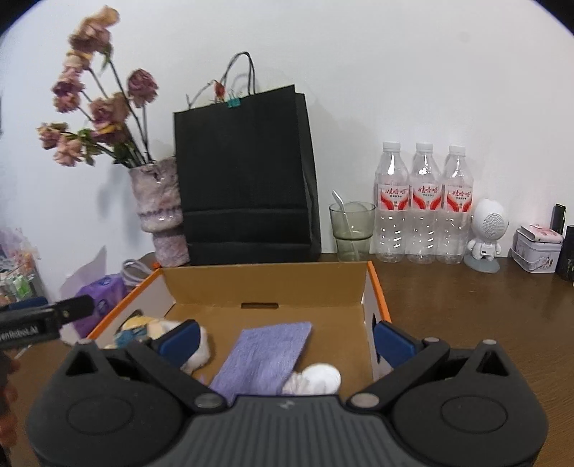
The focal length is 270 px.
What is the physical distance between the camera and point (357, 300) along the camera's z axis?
14.86 inches

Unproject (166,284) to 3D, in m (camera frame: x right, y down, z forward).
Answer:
(-0.205, 0.042, 0.414)

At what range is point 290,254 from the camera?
47.2 centimetres

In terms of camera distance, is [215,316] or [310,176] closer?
[215,316]

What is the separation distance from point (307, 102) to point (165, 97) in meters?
0.353

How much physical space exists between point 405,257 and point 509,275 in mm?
231

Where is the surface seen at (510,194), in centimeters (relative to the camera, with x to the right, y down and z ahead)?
(47.0, -13.7, 40.5)

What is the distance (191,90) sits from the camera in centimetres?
49.1

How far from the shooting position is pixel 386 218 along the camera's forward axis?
46.2cm

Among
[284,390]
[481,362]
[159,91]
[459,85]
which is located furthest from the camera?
[159,91]

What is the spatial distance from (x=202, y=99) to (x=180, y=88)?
0.112 metres

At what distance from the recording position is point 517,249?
0.422 m

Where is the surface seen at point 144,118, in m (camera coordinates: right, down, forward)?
(-0.274, -0.269, 0.402)

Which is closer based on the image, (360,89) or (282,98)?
(282,98)

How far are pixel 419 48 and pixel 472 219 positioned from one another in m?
0.349

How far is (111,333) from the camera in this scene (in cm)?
28.0

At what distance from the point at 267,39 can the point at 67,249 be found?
3.791ft

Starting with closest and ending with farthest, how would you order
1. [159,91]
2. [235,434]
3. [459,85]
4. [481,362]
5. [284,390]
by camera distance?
[235,434]
[481,362]
[284,390]
[459,85]
[159,91]

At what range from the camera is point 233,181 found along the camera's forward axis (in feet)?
1.472

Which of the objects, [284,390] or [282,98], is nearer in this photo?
[284,390]

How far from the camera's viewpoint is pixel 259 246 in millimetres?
484

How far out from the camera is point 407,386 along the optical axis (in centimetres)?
6.0

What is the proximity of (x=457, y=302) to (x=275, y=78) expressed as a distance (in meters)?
0.525
